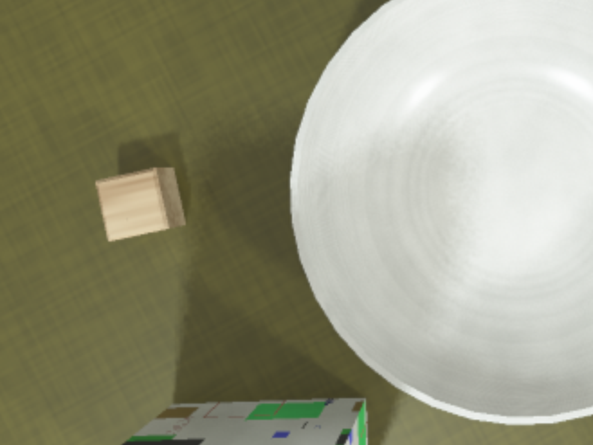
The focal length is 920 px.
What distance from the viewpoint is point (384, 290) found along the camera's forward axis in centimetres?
41.4

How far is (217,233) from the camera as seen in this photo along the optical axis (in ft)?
1.470

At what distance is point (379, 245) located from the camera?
419 millimetres

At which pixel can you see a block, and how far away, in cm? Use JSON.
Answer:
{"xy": [139, 202], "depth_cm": 42.5}

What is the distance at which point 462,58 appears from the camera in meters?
0.409

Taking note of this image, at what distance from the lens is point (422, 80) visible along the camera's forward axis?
412mm

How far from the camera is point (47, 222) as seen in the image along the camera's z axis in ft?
1.517

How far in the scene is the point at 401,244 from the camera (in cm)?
42.3
